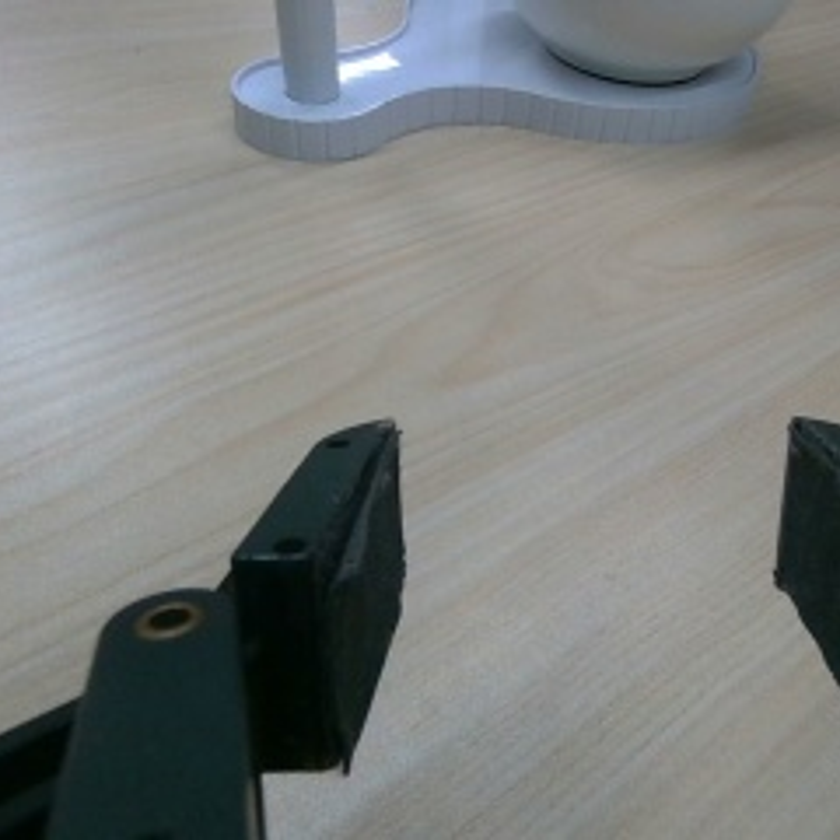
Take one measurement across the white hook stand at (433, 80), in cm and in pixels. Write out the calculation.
True size ≈ 21.9 cm
Edges: (236, 80), (754, 80)
Apparent size = 754 - 236 = 518 px
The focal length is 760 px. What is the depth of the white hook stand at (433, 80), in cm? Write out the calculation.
Depth = focal length · true size / apparent size = 760 · 21.9 / 518 = 32.1 cm
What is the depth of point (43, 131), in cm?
26.5
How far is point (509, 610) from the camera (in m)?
0.159
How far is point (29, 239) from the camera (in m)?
0.223
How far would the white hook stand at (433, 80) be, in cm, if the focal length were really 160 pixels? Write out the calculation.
Depth = focal length · true size / apparent size = 160 · 21.9 / 518 = 6.8 cm
